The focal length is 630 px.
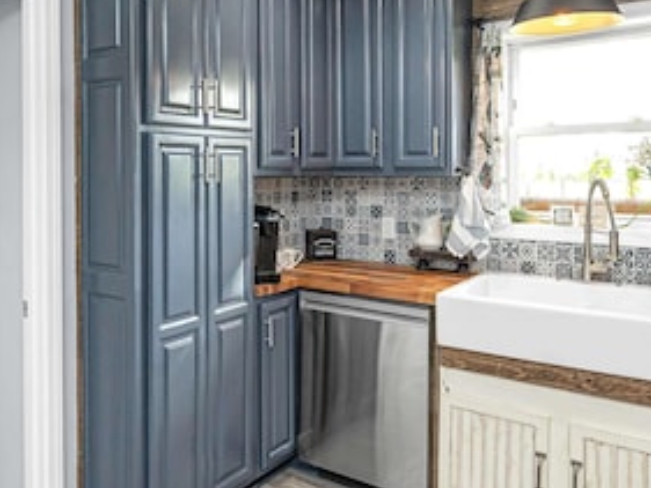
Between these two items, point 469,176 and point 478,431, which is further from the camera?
point 469,176

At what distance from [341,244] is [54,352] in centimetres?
172

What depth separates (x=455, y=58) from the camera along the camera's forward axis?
2883 mm

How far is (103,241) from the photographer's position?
7.39 feet

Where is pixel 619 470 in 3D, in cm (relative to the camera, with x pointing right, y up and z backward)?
(102, -78, -230)

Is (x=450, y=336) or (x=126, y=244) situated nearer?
(x=126, y=244)

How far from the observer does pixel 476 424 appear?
258 cm

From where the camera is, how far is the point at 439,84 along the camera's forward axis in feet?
9.48

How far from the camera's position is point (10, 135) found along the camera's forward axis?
2291 millimetres

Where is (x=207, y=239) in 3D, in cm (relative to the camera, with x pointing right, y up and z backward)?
(-48, 3, -249)

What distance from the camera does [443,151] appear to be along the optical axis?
2913mm

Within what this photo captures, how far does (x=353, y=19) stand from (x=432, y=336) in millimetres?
1600

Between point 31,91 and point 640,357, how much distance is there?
7.54 ft

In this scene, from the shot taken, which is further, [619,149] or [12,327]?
[619,149]

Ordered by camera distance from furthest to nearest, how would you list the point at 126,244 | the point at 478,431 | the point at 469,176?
the point at 469,176, the point at 478,431, the point at 126,244

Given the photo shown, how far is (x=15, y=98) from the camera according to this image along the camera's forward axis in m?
2.26

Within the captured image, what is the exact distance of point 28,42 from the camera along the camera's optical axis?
2.14 metres

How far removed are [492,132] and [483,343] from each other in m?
1.08

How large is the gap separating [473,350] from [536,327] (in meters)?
0.28

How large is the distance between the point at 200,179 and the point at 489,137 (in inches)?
57.2

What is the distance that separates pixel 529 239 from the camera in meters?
3.00

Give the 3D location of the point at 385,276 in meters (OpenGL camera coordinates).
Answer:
(0.28, -0.14, -3.00)

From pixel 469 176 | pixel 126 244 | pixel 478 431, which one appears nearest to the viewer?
pixel 126 244
